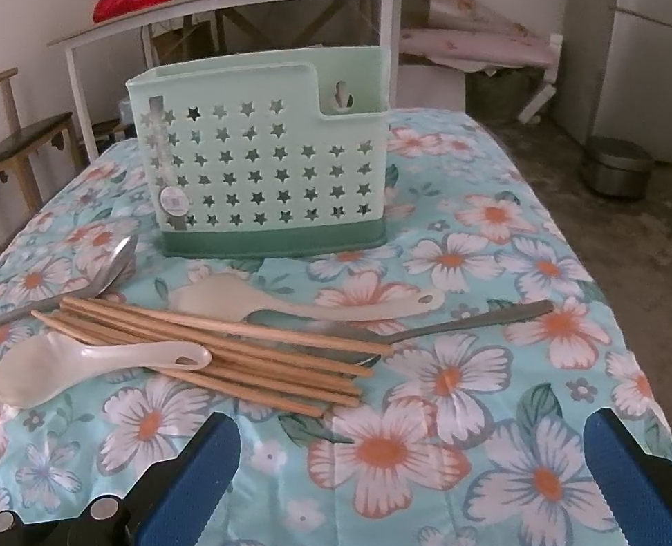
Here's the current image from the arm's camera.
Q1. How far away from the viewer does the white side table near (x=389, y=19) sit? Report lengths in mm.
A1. The white side table near (x=389, y=19) sits about 981 mm away.

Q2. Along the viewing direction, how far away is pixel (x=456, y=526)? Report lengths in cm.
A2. 15.1 cm or so.

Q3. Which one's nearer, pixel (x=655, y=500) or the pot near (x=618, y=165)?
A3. Pixel (x=655, y=500) is closer to the camera.

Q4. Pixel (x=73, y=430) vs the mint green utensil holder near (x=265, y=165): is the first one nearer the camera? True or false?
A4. True

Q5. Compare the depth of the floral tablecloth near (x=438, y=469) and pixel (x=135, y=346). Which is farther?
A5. I'd go with pixel (x=135, y=346).

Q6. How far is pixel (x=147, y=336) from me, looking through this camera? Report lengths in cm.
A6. Depth: 24.8 cm.

